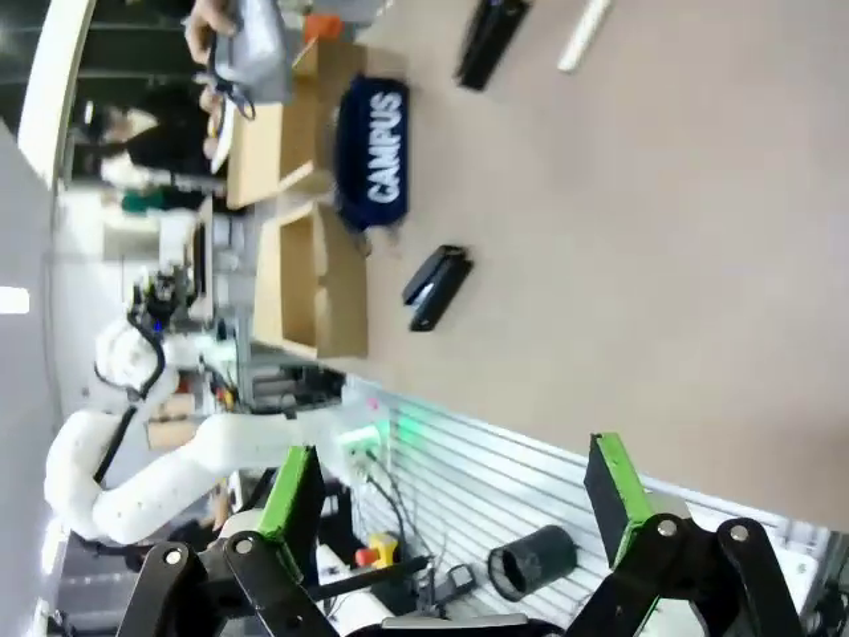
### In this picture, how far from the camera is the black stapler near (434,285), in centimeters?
54cm

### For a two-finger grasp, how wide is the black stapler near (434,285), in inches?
2in

